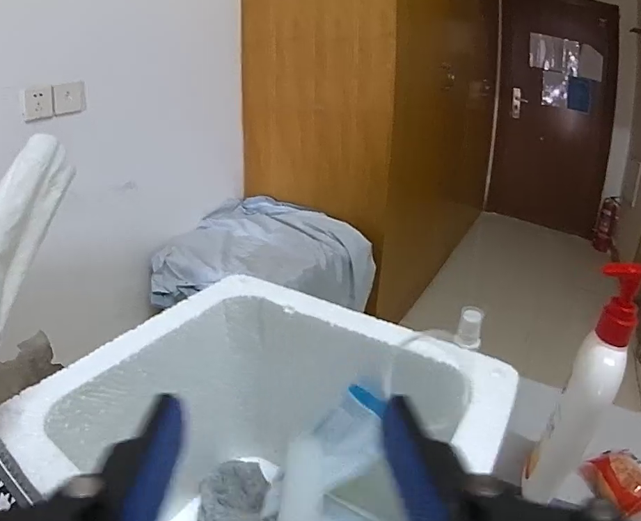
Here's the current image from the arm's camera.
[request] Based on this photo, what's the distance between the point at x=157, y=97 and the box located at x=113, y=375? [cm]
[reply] 120.6 cm
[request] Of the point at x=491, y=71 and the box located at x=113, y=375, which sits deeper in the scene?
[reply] The point at x=491, y=71
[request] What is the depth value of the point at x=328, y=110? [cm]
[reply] 136.1 cm
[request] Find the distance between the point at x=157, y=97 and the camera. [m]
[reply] 1.170 m
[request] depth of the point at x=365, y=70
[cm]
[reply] 124.7 cm
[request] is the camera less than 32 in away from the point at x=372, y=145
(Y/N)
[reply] N
